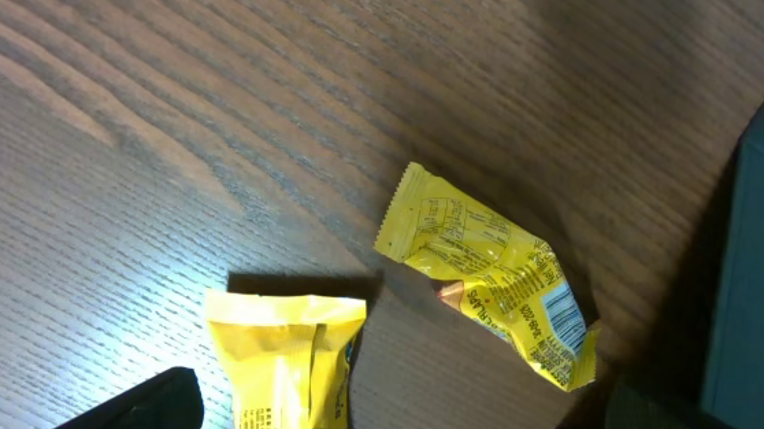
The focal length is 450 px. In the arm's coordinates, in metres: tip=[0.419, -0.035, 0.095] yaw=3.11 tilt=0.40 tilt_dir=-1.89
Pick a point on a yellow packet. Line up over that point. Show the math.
Yellow packet: at (445, 236)
Going straight down, the gripper lands at: (371, 294)
Gap right in the picture ≈ 0.025 m
Gap up in the picture ≈ 0.029 m
Picture right, in the arm's axes = (cos(yaw), sin(yaw)) = (cos(3.11), sin(3.11)) = (-1.000, 0.032)
Picture up, in the arm's axes = (-sin(yaw), cos(yaw)) = (-0.032, -1.000)
Move = gap right × picture right + gap up × picture up = 0.025 × (-1.000, 0.032) + 0.029 × (-0.032, -1.000) = (-0.026, -0.028) m
Target = tip + move = (0.419, -0.035) + (-0.026, -0.028) = (0.393, -0.063) m
Distance to move = √((-0.026)² + (-0.028)²) = 0.038 m
Lined up already (within 0.02 m)? 0.038 ≥ 0.02, so no
